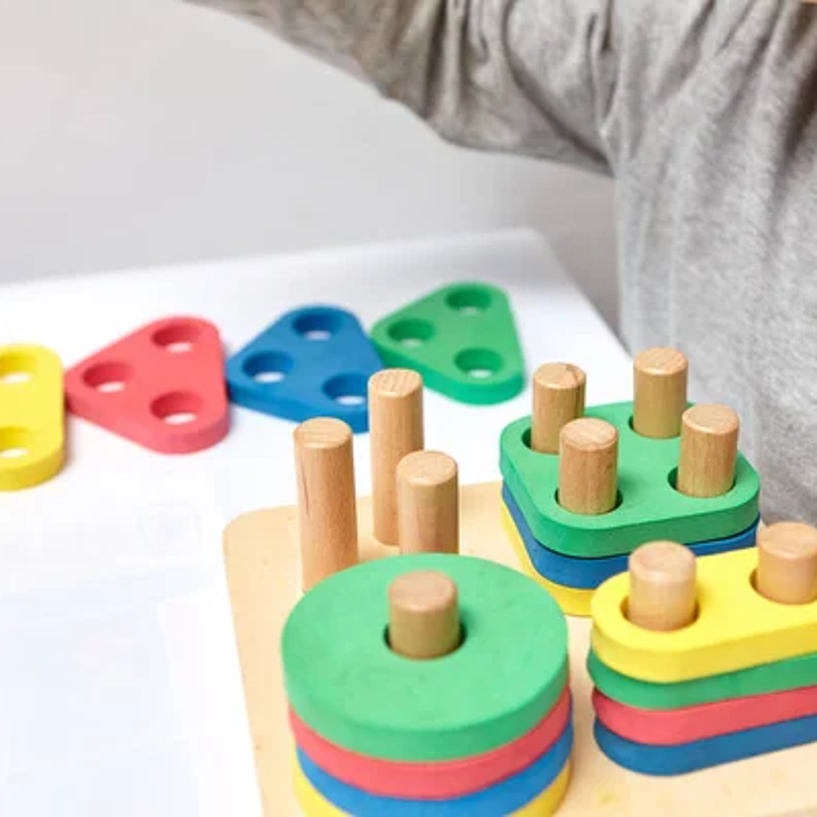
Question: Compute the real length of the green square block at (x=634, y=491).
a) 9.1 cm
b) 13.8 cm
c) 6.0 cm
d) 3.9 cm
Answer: c

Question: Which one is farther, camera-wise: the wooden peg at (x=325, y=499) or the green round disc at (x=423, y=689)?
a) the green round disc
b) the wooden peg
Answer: b

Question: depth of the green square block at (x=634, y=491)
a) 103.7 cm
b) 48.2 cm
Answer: b

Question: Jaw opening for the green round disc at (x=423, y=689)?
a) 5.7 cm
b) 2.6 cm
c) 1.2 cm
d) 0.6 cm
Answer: a

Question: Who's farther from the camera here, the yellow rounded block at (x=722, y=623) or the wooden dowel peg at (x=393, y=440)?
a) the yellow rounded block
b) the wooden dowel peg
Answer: b

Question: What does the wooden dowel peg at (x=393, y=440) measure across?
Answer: 1.3 cm

